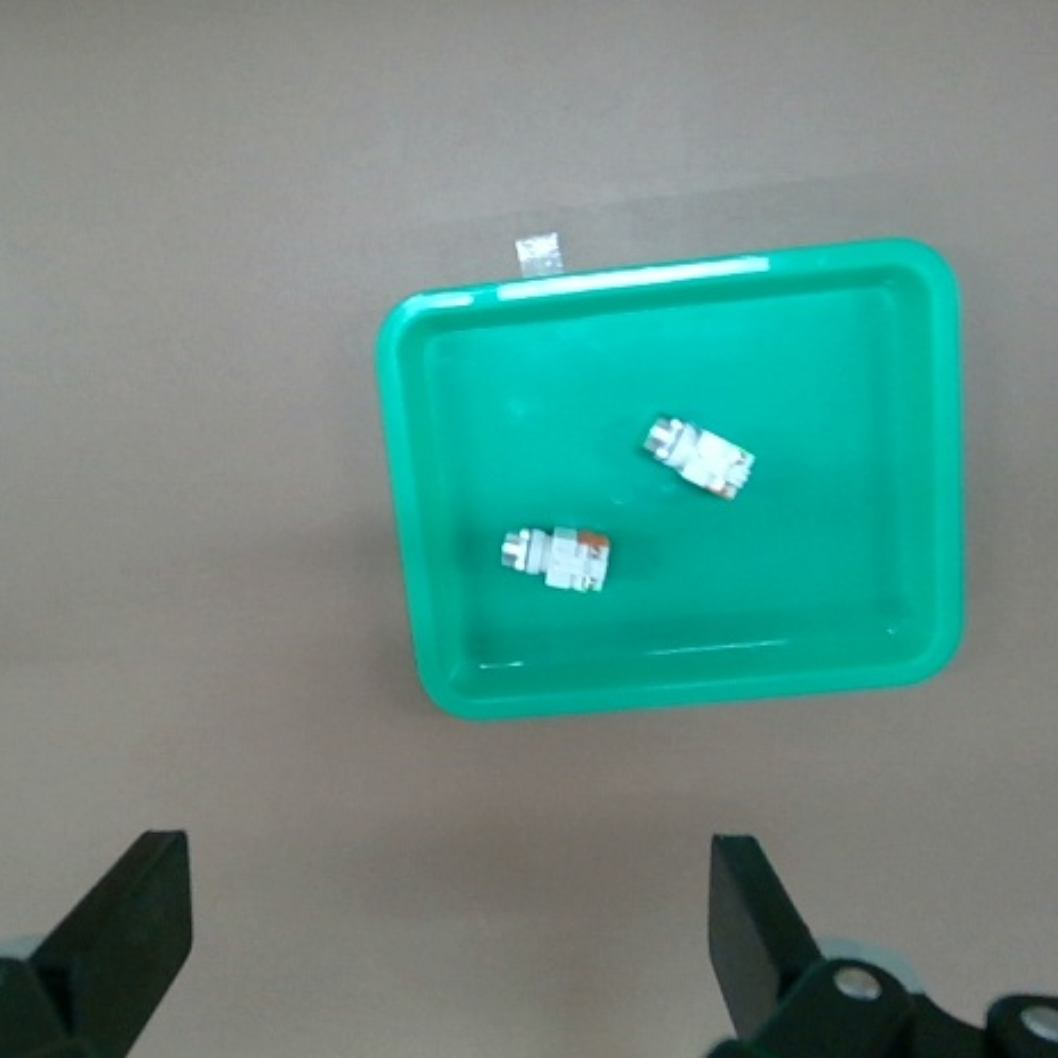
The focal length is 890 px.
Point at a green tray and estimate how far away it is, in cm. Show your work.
Pixel: (457, 372)
Opposite edges: (398, 513), (960, 455)
Span in the image = √((960 − 398)² + (513 − 455)²) = 565 px
Actual span ≈ 33.6 cm
Depth = focal length × actual span ÷ span in the image = 890 × 33.6 ÷ 565 = 52.9 cm
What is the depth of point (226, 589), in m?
0.59
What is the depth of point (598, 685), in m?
0.56
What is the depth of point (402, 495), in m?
0.54
